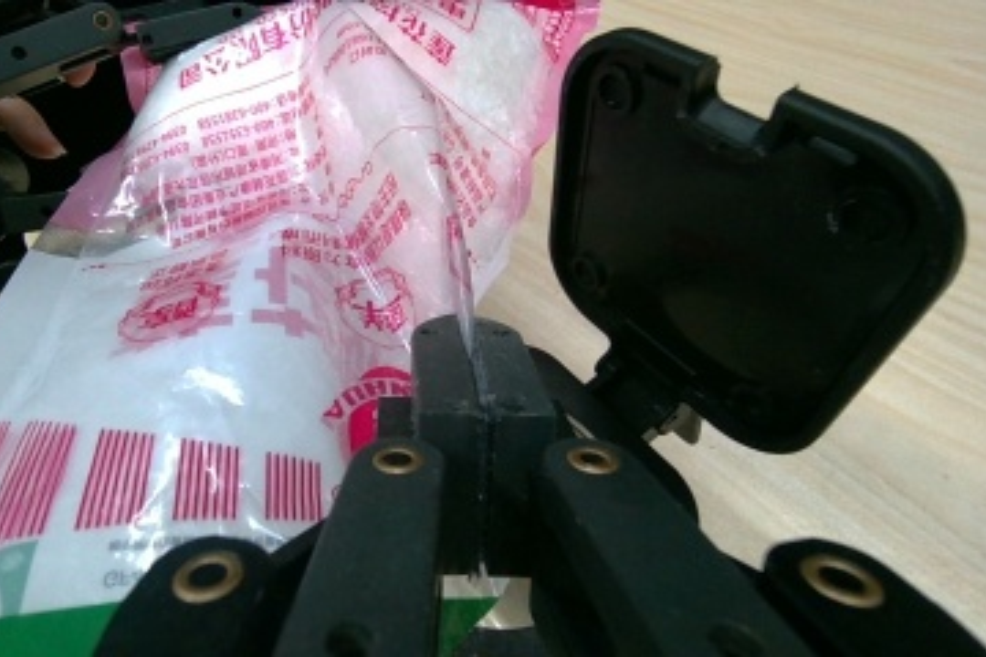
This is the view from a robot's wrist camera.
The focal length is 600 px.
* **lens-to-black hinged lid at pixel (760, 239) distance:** 10cm
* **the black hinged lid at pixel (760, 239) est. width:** 7cm
